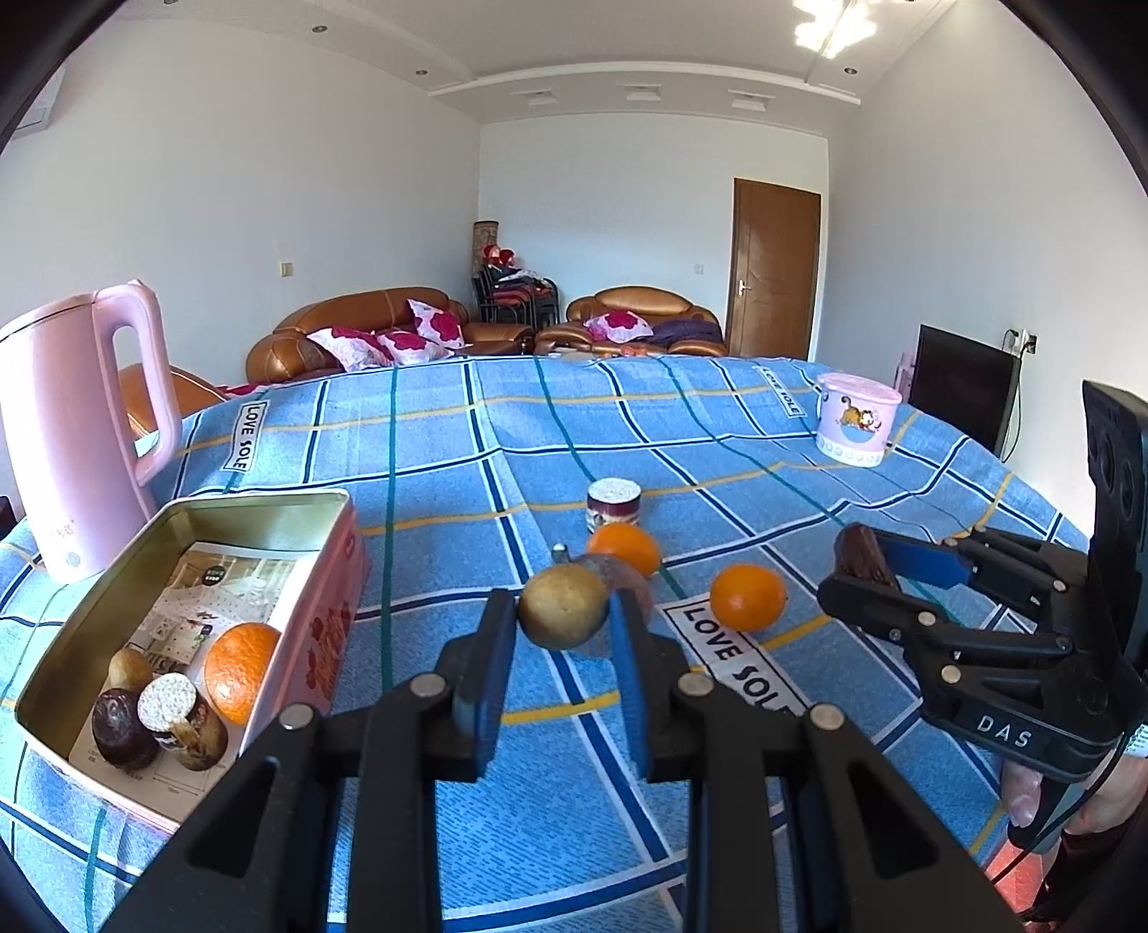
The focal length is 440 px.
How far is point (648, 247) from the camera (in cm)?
372.2
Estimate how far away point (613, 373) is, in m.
0.474
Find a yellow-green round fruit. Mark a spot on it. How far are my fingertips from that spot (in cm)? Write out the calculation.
Where the fingertips would meet: at (560, 605), depth: about 13.1 cm
Yellow-green round fruit: at (564, 601), depth: about 11.6 cm
Forward = object depth - fingertip depth = 11.6 - 13.1 = -1.5 cm
Right of the fingertips: about 0.1 cm
Down from the fingertips: about -0.5 cm
Distance = sqrt(forward^2 + right^2 + down^2) = sqrt((-1.5)^2 + 0.1^2 + (-0.5)^2) = 1.6 cm
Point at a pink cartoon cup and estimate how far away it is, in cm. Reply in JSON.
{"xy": [854, 410], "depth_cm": 37.7}
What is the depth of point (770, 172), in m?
3.060
